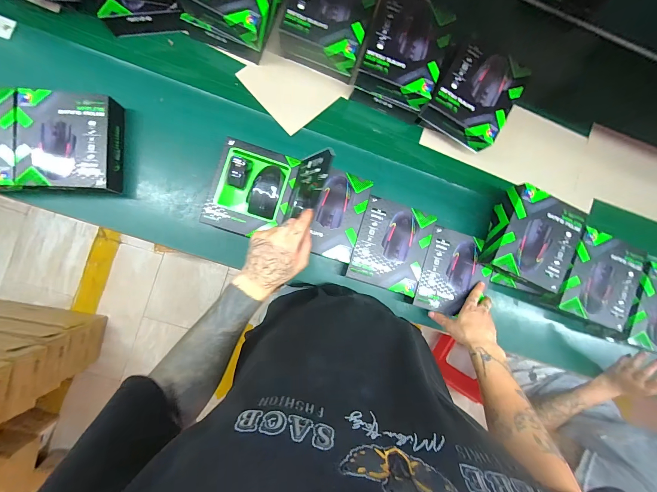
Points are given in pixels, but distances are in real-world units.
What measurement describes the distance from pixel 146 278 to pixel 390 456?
1.38 meters

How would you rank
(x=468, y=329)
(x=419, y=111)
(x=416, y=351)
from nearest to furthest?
(x=416, y=351) < (x=468, y=329) < (x=419, y=111)

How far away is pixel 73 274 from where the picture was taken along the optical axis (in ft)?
4.04

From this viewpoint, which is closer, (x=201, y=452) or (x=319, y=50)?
(x=201, y=452)

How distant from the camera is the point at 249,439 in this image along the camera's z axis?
0.19 m

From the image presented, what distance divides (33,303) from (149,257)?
19.37 inches

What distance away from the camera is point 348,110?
67.3 cm

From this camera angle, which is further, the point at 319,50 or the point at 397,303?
the point at 397,303

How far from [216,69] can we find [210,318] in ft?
1.89

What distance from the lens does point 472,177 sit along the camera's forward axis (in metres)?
0.67

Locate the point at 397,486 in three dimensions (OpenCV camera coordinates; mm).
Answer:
(47, 162, 190)

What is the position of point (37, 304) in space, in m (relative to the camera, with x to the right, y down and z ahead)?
(-1.244, 0.249, 1.208)

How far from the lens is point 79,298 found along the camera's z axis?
48.47 inches

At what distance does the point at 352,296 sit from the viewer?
520mm

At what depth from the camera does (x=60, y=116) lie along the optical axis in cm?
52.9

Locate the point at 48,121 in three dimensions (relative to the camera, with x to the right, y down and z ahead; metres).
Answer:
(-0.523, -0.233, 0.527)

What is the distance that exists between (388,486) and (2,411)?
1.13 meters

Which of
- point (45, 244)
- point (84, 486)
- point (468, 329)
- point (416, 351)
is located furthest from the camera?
point (45, 244)

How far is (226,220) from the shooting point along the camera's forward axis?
0.57 metres

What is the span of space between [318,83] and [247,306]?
56.4 cm

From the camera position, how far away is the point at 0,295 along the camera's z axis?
117.7cm

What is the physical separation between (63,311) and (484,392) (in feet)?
5.11
